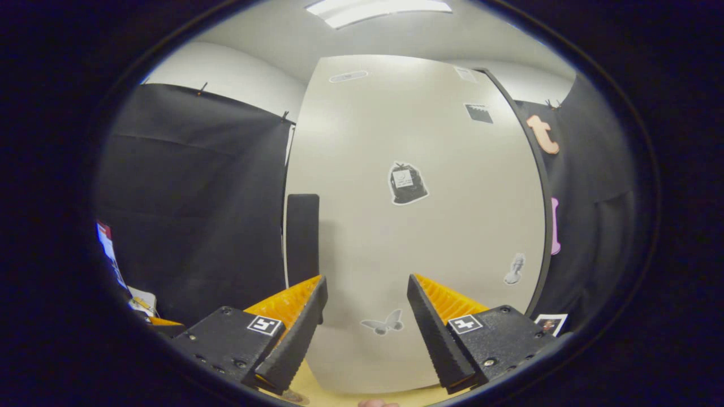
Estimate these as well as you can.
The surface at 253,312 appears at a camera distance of 7.5 cm.
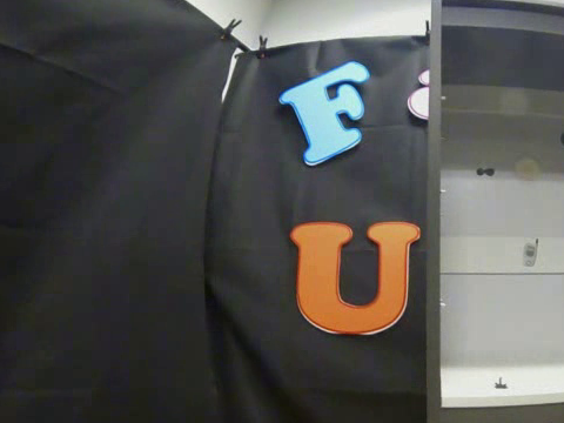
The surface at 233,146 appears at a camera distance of 101.2 cm.
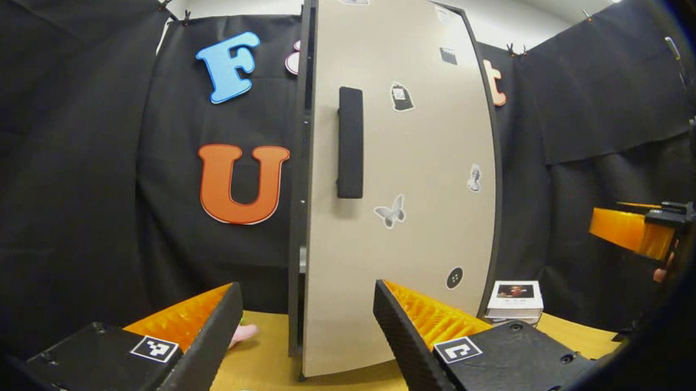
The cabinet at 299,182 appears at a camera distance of 37.5 cm.
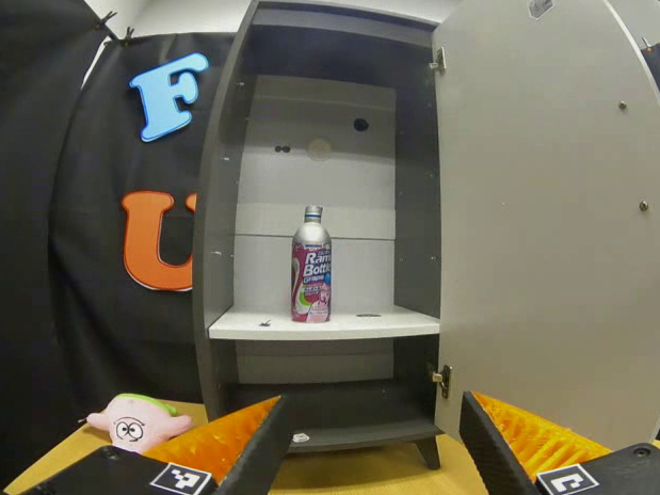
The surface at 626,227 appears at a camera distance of 19.0 cm.
